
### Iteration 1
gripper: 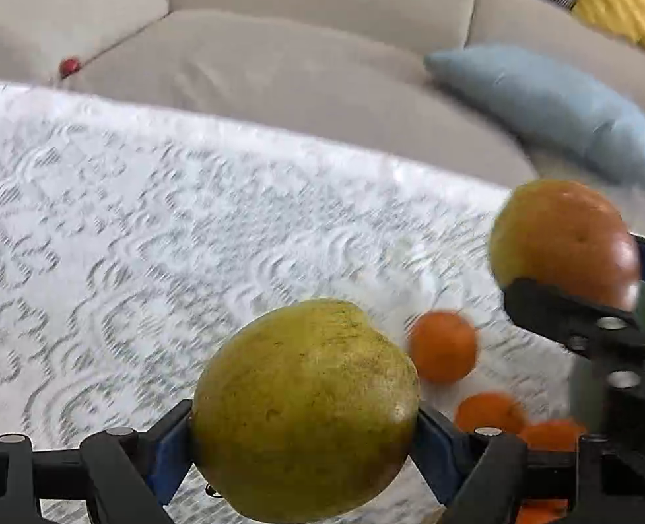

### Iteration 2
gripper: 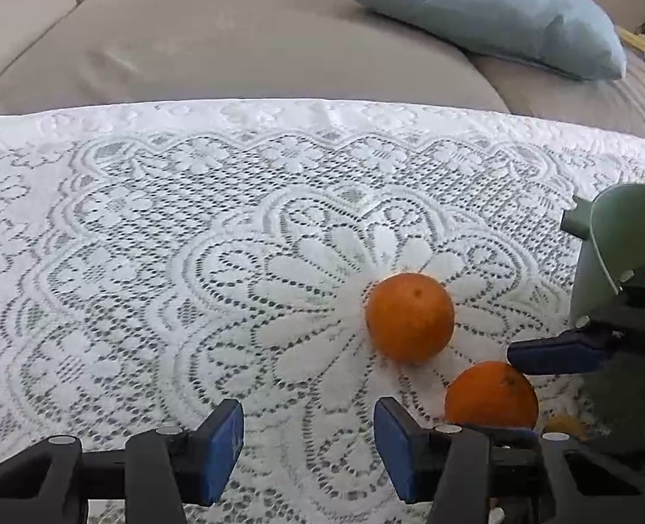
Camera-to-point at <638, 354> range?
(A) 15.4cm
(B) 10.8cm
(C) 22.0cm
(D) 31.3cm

(A)

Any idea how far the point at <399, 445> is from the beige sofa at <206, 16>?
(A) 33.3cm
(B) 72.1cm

(B)

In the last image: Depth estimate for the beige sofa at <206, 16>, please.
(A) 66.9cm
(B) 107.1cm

(A)

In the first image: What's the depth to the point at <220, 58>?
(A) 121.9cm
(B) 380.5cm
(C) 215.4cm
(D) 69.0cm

(D)

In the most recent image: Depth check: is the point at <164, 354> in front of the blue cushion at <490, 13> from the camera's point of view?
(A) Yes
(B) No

(A)

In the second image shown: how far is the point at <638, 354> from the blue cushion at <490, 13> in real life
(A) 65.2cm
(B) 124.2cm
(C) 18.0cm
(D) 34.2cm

(A)

